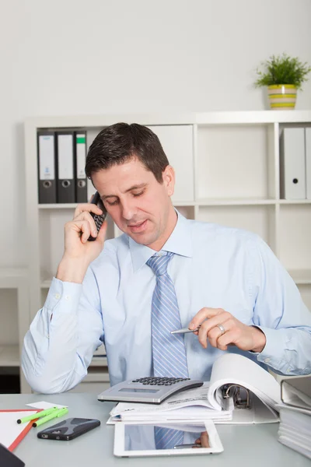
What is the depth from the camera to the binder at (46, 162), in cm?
292.8
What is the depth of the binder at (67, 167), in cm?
292.4
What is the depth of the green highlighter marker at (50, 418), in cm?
127.8
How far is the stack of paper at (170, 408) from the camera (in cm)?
121.1
